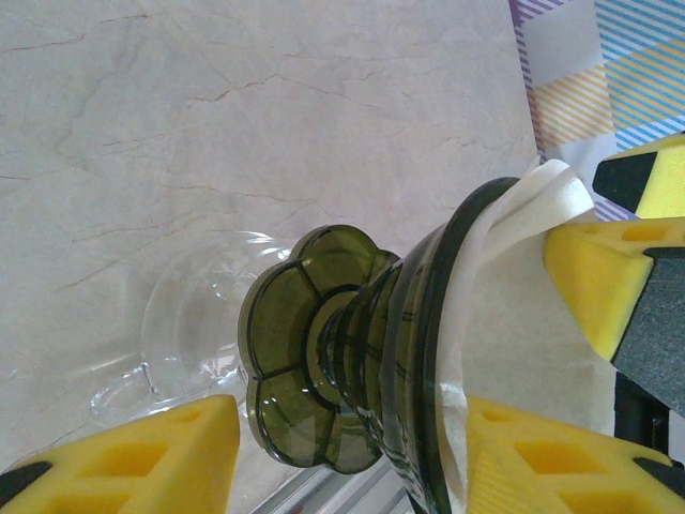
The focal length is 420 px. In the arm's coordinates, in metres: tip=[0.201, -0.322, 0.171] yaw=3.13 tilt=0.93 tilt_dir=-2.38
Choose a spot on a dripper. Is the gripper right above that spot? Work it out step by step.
Dripper: at (352, 353)
Spot straight below the gripper: (118, 363)
Offset right in the image ≈ 0.026 m
Offset up in the image ≈ 0.011 m
Image right, in the arm's axes = (cos(yaw), sin(yaw)) = (cos(3.13), sin(3.13)) = (-1.000, 0.012)
Image up, in the arm's axes = (-sin(yaw), cos(yaw)) = (-0.012, -1.000)
Move = offset right · image right + offset up · image up = 0.026 · (-1.000, 0.012) + 0.011 · (-0.012, -1.000) = (-0.026, -0.011) m
Target = tip + move = (0.201, -0.322) + (-0.026, -0.011) = (0.175, -0.333) m
Distance to move = √((-0.026)² + (-0.011)²) = 0.028 m
Lined up (within 0.02 m)? 0.028 ≥ 0.02, so no
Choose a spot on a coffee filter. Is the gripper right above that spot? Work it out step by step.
Coffee filter: at (519, 321)
Spot straight below the gripper: (118, 363)
Offset right in the image ≈ 0.068 m
Offset up in the image ≈ 0.020 m
Image right, in the arm's axes = (cos(yaw), sin(yaw)) = (cos(3.13), sin(3.13)) = (-1.000, 0.012)
Image up, in the arm's axes = (-sin(yaw), cos(yaw)) = (-0.012, -1.000)
Move = offset right · image right + offset up · image up = 0.068 · (-1.000, 0.012) + 0.020 · (-0.012, -1.000) = (-0.068, -0.019) m
Target = tip + move = (0.201, -0.322) + (-0.068, -0.019) = (0.133, -0.341) m
Distance to move = √((-0.068)² + (-0.019)²) = 0.071 m
Lined up (within 0.02 m)? 0.071 ≥ 0.02, so no
